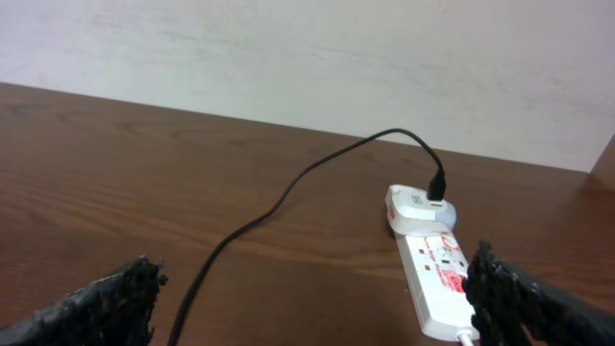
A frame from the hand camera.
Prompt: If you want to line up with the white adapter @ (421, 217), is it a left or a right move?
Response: It's right for the white adapter @ (421, 217).

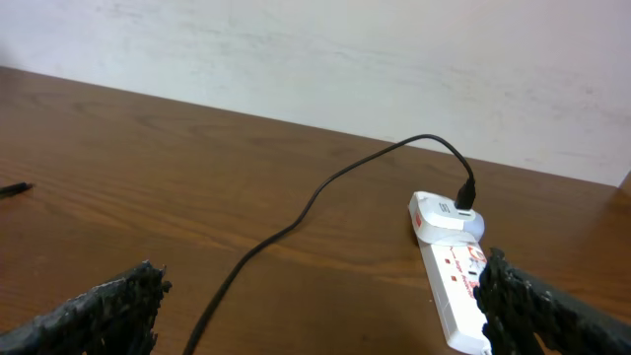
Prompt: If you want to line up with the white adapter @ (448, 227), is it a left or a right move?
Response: It's right for the white adapter @ (448, 227).

